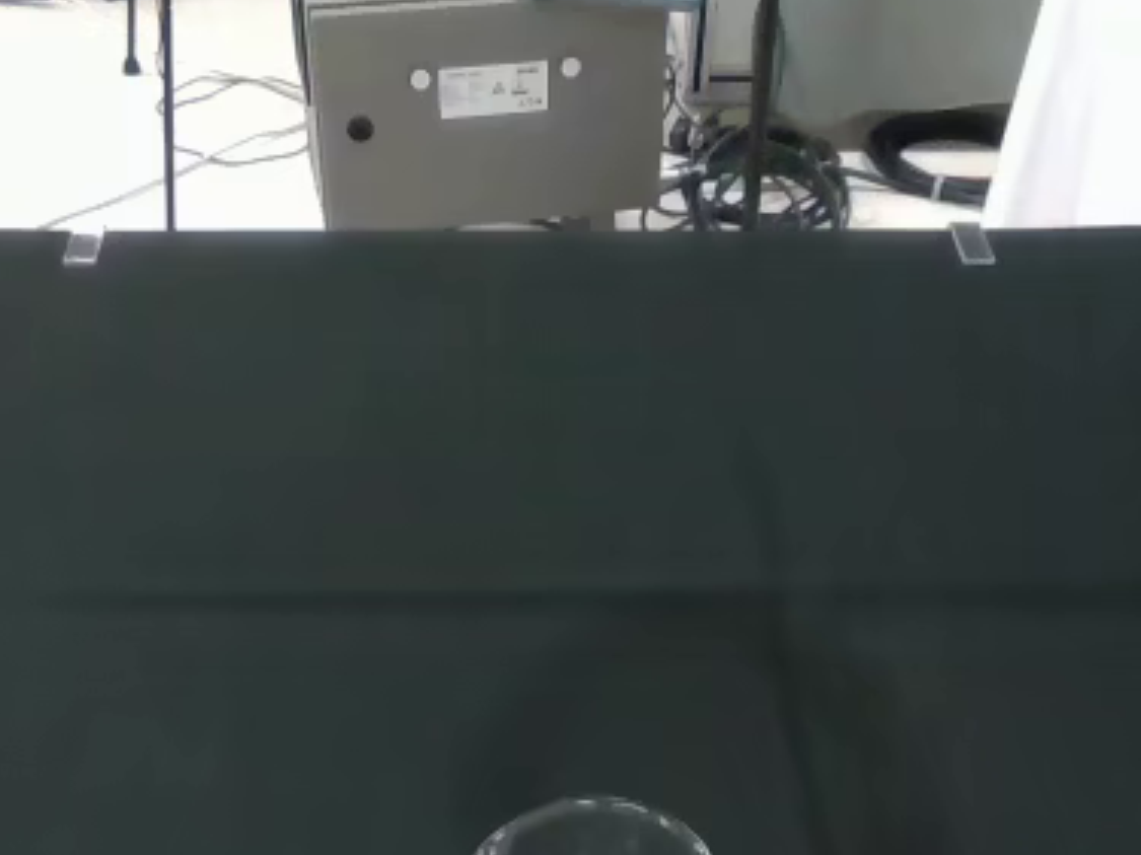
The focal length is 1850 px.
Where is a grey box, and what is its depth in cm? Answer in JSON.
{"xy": [491, 77], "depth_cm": 196.4}
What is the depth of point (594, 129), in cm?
202.5
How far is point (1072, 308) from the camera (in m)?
1.012
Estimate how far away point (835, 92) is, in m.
2.601
